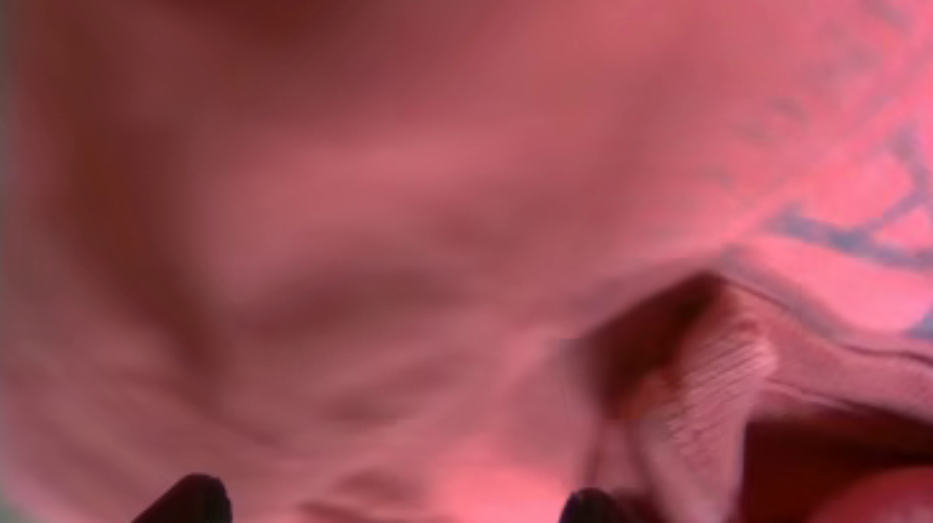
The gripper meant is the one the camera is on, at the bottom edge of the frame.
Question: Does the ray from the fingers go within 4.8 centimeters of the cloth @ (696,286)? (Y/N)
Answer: N.

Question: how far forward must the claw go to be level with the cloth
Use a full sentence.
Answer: Looking down the gripper's axis, the fingertips are behind the cloth by 7.1 centimeters.

